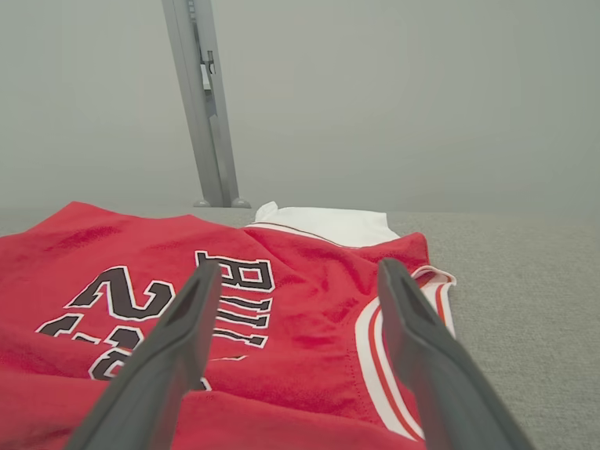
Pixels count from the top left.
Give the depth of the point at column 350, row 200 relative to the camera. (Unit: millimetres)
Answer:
699
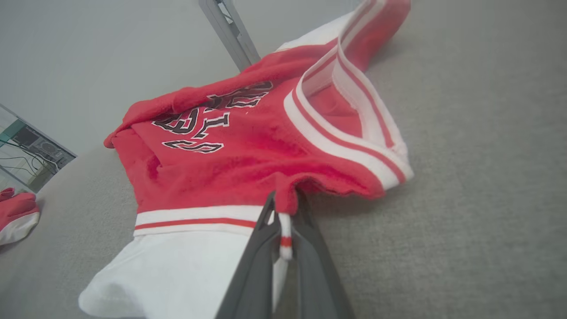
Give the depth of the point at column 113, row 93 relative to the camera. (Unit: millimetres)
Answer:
705
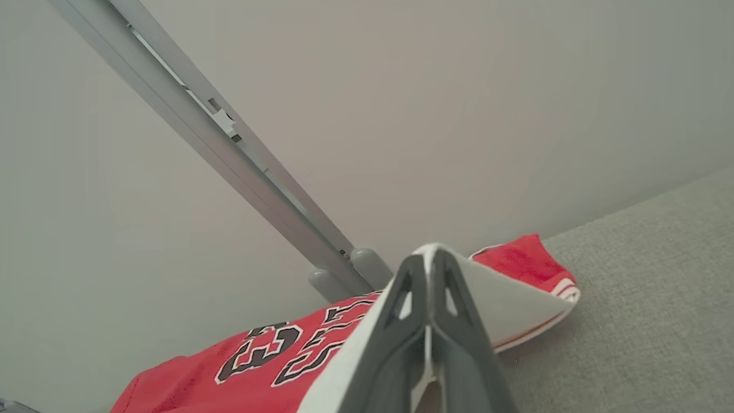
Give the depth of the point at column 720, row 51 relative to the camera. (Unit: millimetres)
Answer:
313
